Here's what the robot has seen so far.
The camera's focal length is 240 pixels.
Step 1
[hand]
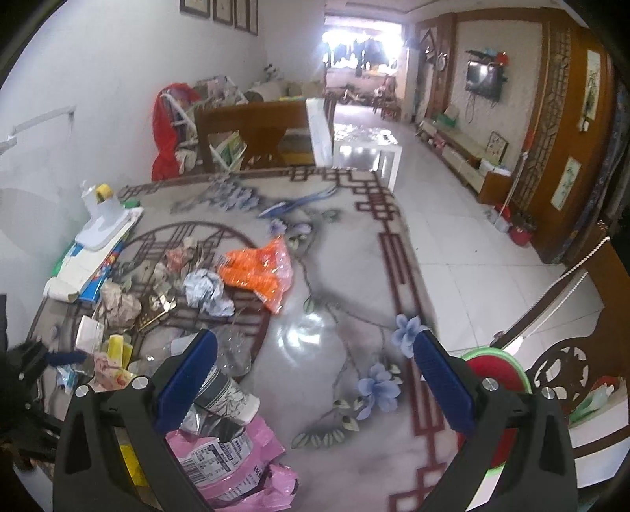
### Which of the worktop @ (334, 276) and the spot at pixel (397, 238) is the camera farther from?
The spot at pixel (397, 238)

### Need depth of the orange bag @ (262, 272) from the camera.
32.9 centimeters

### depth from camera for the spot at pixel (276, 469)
17.7 centimeters

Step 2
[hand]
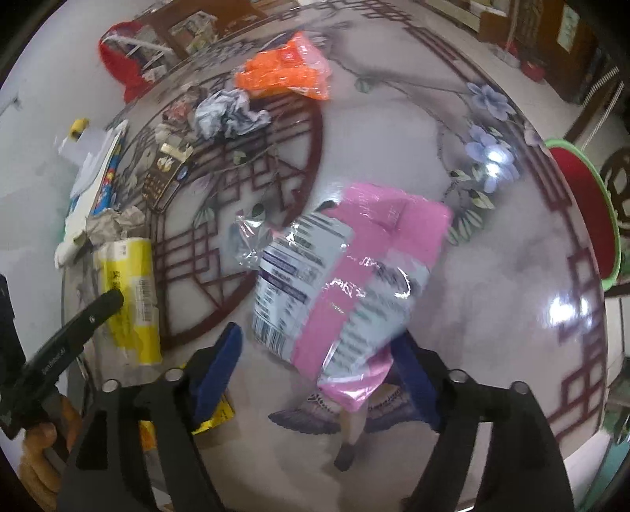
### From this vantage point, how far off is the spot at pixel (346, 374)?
9.8 centimeters

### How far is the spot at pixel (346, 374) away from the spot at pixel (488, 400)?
6.2 centimeters

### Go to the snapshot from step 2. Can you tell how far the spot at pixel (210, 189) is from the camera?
21.8 centimeters

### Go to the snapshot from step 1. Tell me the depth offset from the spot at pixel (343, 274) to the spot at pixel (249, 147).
25.4 centimeters

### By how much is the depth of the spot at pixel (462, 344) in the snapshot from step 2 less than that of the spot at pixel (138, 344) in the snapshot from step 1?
13.9 centimeters

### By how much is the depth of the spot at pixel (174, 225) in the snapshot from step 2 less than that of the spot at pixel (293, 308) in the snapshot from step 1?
10.6 centimeters

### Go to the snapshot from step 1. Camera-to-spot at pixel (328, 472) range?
18.6 centimeters

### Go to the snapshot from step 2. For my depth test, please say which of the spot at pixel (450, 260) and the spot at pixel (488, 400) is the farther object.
The spot at pixel (450, 260)

